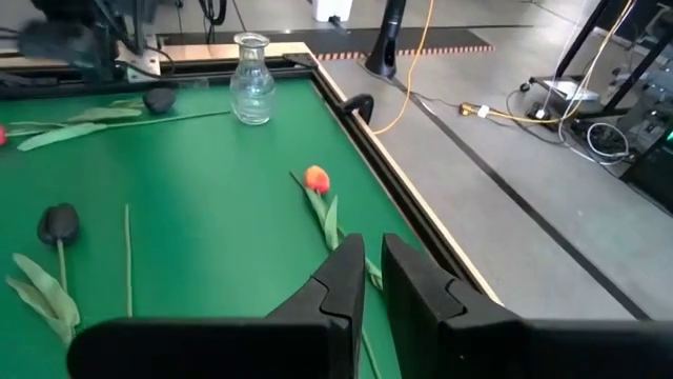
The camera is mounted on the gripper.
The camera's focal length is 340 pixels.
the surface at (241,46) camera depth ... 19.4 inches
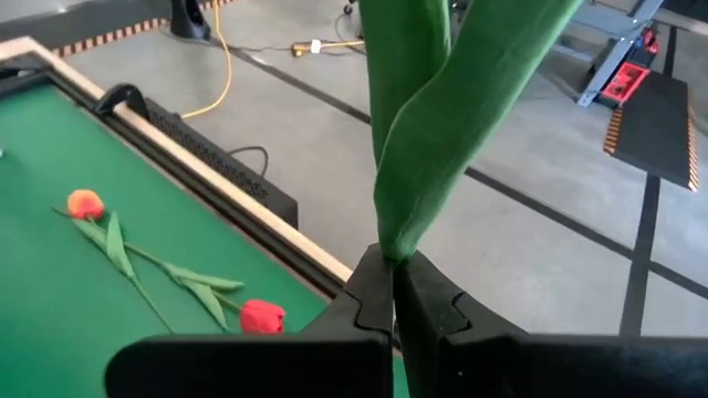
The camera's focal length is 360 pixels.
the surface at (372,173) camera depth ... 70.3 inches
